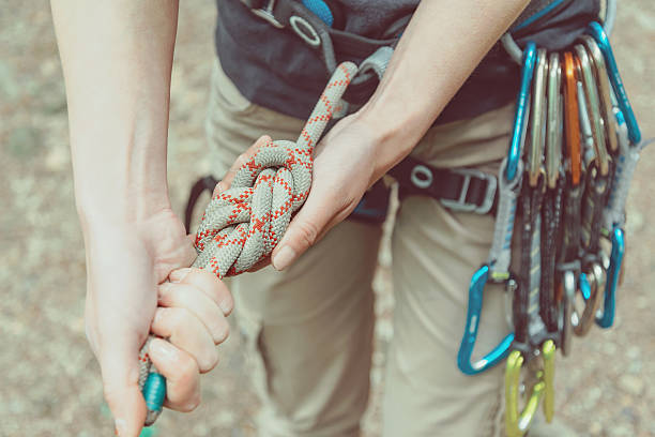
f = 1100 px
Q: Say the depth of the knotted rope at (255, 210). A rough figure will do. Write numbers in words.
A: seven hundred twenty-three millimetres
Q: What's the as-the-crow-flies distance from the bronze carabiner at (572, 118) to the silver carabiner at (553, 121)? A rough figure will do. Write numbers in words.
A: fourteen millimetres
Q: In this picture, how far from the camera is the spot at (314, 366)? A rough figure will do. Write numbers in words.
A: one thousand twenty-one millimetres
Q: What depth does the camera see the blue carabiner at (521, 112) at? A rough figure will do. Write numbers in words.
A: seven hundred ninety-one millimetres
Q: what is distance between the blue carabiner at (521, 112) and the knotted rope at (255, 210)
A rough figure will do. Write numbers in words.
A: two hundred ten millimetres
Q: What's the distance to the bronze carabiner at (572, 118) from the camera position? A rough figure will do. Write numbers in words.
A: eight hundred two millimetres
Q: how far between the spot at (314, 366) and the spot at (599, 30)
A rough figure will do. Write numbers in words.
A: four hundred seven millimetres
